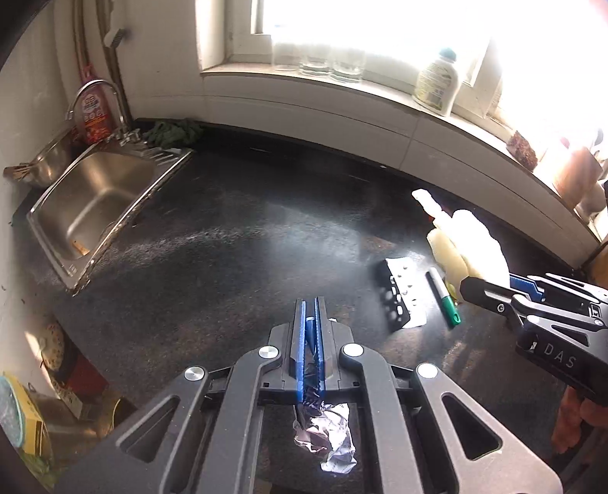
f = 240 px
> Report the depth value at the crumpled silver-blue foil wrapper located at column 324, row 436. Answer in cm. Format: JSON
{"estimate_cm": 10.5}
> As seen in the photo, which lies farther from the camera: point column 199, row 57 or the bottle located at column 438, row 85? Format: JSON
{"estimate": "point column 199, row 57"}
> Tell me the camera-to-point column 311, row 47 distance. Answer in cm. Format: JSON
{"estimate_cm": 32.4}
